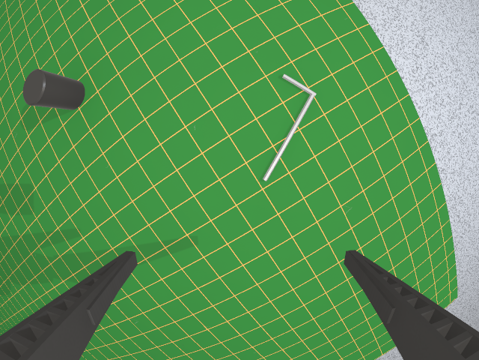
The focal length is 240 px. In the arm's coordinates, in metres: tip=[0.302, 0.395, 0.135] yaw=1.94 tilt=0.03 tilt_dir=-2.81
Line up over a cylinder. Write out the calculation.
Cylinder: at (52, 91)
Where the gripper would land: (240, 212)
Offset right in the picture: about -0.117 m
Offset up in the picture: about 0.086 m
Picture right, in the arm's axes = (cos(yaw), sin(yaw)) = (cos(1.94), sin(1.94)) = (-0.361, 0.933)
Picture up, in the arm's axes = (-sin(yaw), cos(yaw)) = (-0.933, -0.361)
Move = offset right * picture right + offset up * picture up = -0.117 * (-0.361, 0.933) + 0.086 * (-0.933, -0.361) = (-0.038, -0.140) m
New position = tip + move = (0.302, 0.395) + (-0.038, -0.140) = (0.264, 0.255) m
Distance to move = sqrt((-0.038)^2 + (-0.140)^2) = 0.145 m
Lined up before the move (within 0.02 m)? 0.145 >= 0.02, so no
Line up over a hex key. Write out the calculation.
Hex key: at (294, 126)
Where the gripper would land: (240, 212)
Offset right in the picture: about 0.035 m
Offset up in the picture: about 0.058 m
Picture right, in the arm's axes = (cos(yaw), sin(yaw)) = (cos(1.94), sin(1.94)) = (-0.361, 0.933)
Picture up, in the arm's axes = (-sin(yaw), cos(yaw)) = (-0.933, -0.361)
Move = offset right * picture right + offset up * picture up = 0.035 * (-0.361, 0.933) + 0.058 * (-0.933, -0.361) = (-0.067, 0.012) m
New position = tip + move = (0.302, 0.395) + (-0.067, 0.012) = (0.235, 0.407) m
Distance to move = sqrt((-0.067)^2 + 0.012^2) = 0.068 m
Lined up before the move (within 0.02 m)? 0.068 >= 0.02, so no
